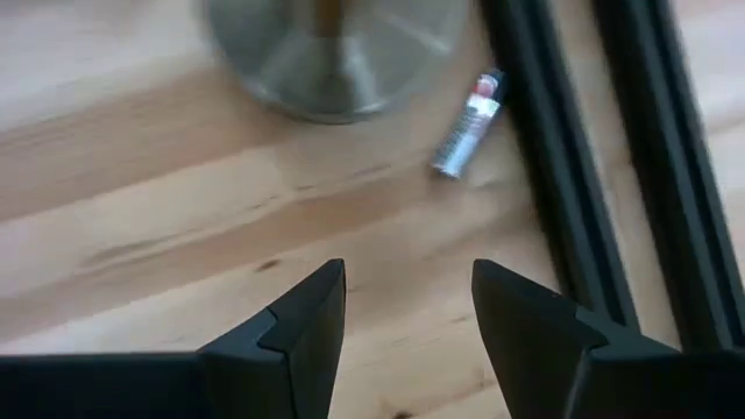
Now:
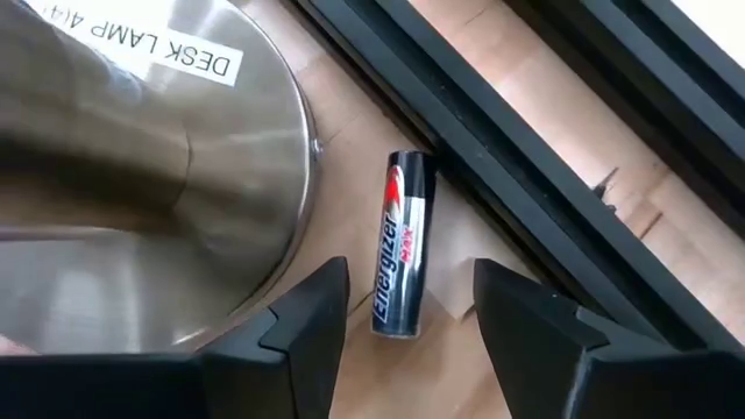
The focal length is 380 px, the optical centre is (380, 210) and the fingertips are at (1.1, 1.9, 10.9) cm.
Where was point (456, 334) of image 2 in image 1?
[471, 198]
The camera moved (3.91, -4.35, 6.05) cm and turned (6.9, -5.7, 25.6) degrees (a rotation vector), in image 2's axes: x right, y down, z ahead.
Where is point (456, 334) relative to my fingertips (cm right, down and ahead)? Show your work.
Match in image 1: (471, 198)
Lens distortion: small
With the camera's turn undone = (471, 198) rotated by (-6.9, 5.7, -25.6) degrees = (506, 195)
Disparity in y = 195 − 334 = -139 px
Pixels from centre = 195 − 210 = -15 px
Depth = (focal length × move down − pixels from centre × move ahead) ÷ disparity = (380 × (-4.35) − (-15) × 6.05) ÷ (-139) = (-1653 − (-90.75)) ÷ (-139) = -1562.25 ÷ (-139) = 11.2 cm
Right of the camera = (x − centre x) × depth ÷ focal length = (456 − 380) × 11.2 ÷ 380 = 2.2 cm
Down from the camera = (y − centre y) × depth ÷ focal length = (334 − 210) × 11.2 ÷ 380 = 3.7 cm
From the fingertips = (right, down, depth) − fingertips = (2.2, 3.7, 11.2) − (1.1, 1.9, 10.9) = (1.1, 1.8, 0.3) cm
Is that point where the fingertips would close? no
